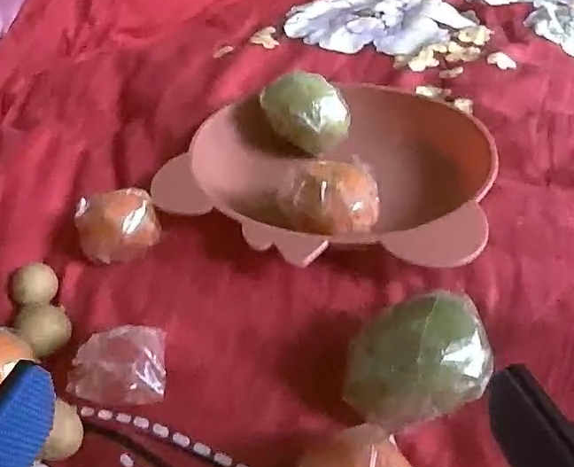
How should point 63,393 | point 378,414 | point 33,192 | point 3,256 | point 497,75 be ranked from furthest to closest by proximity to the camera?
1. point 497,75
2. point 33,192
3. point 3,256
4. point 63,393
5. point 378,414

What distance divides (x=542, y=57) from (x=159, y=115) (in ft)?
0.877

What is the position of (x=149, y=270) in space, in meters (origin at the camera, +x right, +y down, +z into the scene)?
(-0.063, 0.017, 0.243)

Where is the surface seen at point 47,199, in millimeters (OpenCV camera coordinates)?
(-132, -18, 280)

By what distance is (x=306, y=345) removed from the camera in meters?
0.209

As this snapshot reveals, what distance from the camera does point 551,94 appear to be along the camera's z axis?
30.6 cm

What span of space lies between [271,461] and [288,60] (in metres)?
0.271

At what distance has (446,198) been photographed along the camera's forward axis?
0.256 meters

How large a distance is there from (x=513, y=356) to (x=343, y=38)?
0.274 m

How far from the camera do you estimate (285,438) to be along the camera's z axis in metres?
0.184

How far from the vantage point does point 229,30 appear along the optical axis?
428 millimetres

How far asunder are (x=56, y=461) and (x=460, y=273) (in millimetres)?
177

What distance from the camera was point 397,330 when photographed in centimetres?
17.7

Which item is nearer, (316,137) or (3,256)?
(3,256)

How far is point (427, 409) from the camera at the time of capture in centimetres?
16.8

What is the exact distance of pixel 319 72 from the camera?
35.3 centimetres

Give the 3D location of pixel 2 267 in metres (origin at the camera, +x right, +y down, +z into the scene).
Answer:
(-0.142, 0.018, 0.246)

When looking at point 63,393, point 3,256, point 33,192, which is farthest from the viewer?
point 33,192

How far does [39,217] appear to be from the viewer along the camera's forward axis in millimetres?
271

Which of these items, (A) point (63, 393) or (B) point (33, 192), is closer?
(A) point (63, 393)

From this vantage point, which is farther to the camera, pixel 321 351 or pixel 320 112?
pixel 320 112

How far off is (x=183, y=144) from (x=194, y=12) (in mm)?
228

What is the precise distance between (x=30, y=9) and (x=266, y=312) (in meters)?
0.351
